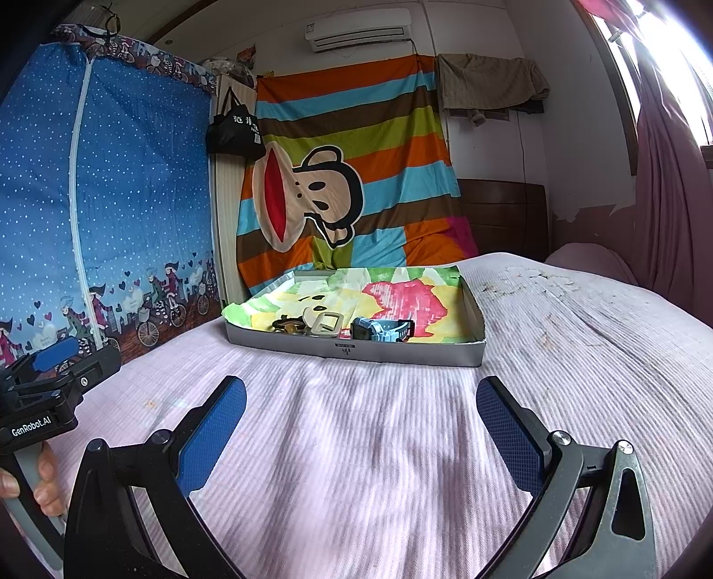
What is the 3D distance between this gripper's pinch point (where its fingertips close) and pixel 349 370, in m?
0.177

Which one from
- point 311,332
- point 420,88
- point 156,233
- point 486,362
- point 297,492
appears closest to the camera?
point 297,492

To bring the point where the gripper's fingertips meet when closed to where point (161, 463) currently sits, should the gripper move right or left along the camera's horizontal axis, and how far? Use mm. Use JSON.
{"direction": "left", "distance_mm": 55}

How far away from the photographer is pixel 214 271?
48.65 inches

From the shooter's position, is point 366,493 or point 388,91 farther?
point 388,91

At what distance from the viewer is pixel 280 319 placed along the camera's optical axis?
0.435 metres

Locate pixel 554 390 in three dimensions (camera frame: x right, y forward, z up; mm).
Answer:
(182, 196, -84)

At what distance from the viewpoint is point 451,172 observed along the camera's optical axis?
1497 millimetres

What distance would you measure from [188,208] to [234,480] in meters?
1.186

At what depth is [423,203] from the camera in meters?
1.460

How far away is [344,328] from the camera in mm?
403

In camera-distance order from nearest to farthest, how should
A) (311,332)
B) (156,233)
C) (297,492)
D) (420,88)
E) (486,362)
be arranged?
1. (297,492)
2. (486,362)
3. (311,332)
4. (156,233)
5. (420,88)

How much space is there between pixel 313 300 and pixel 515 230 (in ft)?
5.108

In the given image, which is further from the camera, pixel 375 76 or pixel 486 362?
pixel 375 76

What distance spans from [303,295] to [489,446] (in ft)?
1.376

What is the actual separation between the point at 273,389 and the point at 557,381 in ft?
0.949

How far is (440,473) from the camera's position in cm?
16.4

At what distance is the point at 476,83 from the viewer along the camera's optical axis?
4.116 feet

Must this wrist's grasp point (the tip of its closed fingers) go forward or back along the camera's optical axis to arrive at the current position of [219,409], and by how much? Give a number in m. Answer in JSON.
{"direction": "back", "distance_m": 0.044}

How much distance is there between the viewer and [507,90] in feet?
3.956

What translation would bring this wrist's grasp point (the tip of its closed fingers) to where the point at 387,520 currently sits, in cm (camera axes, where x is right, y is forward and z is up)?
(1.8, 0.7, -10.9)

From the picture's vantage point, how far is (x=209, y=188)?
3.842 feet

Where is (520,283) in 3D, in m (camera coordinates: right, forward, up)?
(0.297, 0.438, 0.030)

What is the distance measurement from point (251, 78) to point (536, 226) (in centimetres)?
217.5

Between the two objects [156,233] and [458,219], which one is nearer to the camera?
[156,233]

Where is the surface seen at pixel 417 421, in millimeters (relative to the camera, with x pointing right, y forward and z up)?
(51, 218, -105)

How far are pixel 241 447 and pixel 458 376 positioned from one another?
0.225 metres
